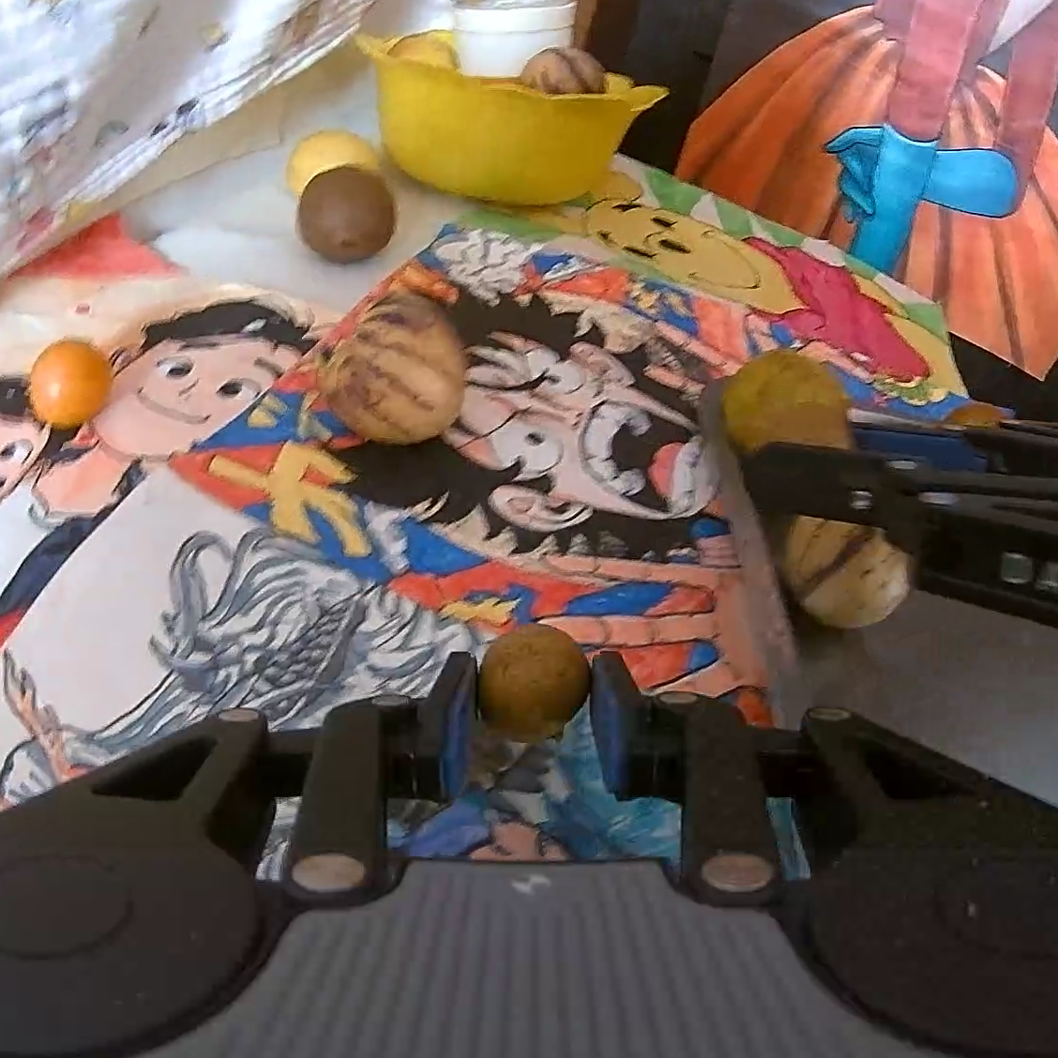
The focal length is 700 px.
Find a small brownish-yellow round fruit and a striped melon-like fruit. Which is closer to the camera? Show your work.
Small brownish-yellow round fruit: pixel (535, 670), depth ≈ 13.9 cm
Striped melon-like fruit: pixel (394, 382), depth ≈ 23.1 cm
Compare the depths: 13.9 < 23.1
Answer: small brownish-yellow round fruit
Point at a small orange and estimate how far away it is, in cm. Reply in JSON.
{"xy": [70, 373], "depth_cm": 21.3}
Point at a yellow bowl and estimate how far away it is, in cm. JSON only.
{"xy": [504, 141], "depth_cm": 39.6}
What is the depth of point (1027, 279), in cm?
71.0
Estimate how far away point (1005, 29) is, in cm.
52.2
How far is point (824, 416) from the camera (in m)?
0.27
